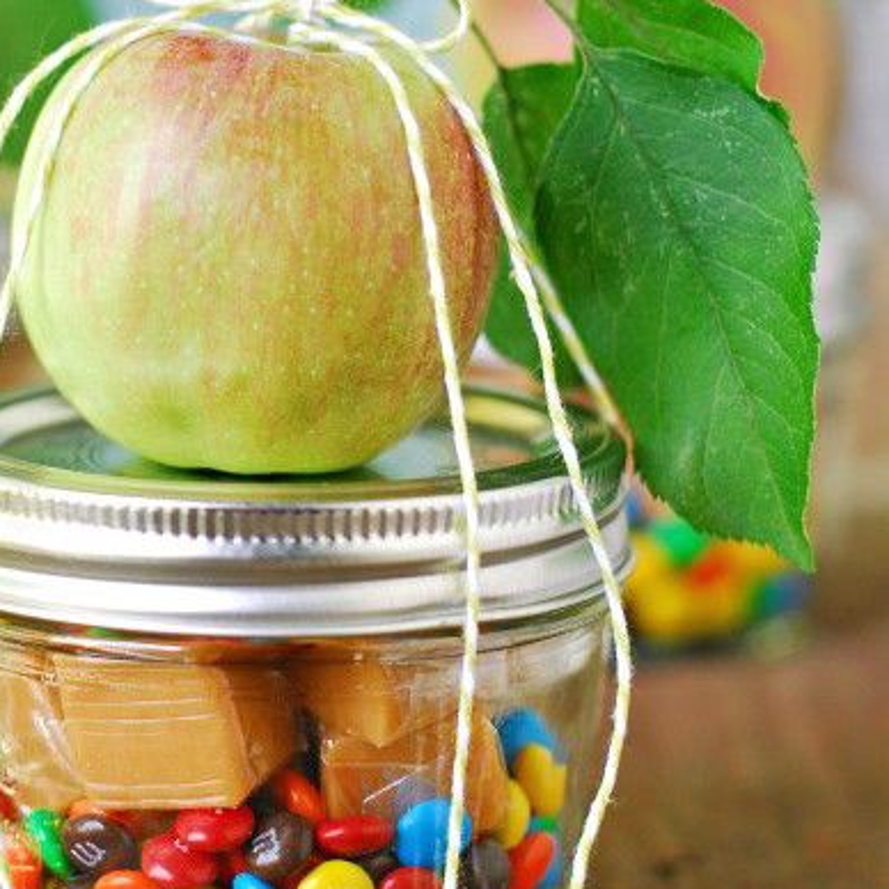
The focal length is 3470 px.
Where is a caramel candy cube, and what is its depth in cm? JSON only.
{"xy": [175, 729], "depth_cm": 39.6}
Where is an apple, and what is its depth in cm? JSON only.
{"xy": [248, 255], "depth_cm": 39.3}
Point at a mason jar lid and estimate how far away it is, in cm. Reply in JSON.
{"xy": [257, 530], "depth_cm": 39.9}
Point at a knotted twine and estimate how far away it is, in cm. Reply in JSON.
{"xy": [530, 280], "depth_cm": 40.4}
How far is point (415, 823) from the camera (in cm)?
40.1
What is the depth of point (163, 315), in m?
0.396
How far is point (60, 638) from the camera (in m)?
0.407
